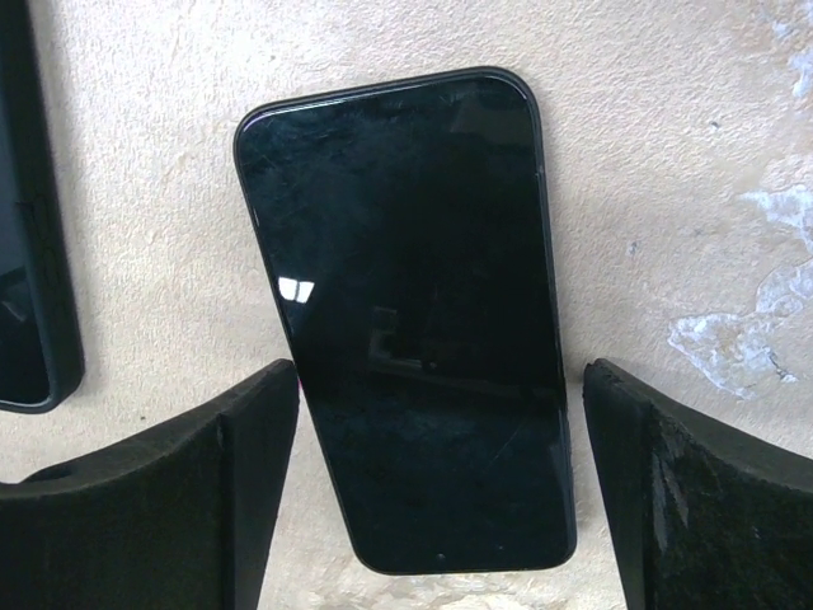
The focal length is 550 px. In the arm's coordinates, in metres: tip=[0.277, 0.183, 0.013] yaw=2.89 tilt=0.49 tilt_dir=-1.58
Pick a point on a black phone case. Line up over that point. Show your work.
Black phone case: at (12, 57)
Where the gripper would land: (441, 370)
Offset right in the picture ≈ -0.095 m
Offset up in the picture ≈ 0.078 m
Picture right, in the arm's axes = (cos(yaw), sin(yaw)) = (cos(2.89), sin(2.89)) = (-0.969, 0.249)
Picture up, in the arm's axes = (-sin(yaw), cos(yaw)) = (-0.249, -0.969)
Move = offset right * picture right + offset up * picture up = -0.095 * (-0.969, 0.249) + 0.078 * (-0.249, -0.969) = (0.073, -0.099) m
New position = tip + move = (0.277, 0.183) + (0.073, -0.099) = (0.350, 0.084) m
Distance to move = sqrt(0.073^2 + (-0.099)^2) = 0.123 m
Lined up already (within 0.02 m)? 0.123 >= 0.02, so no
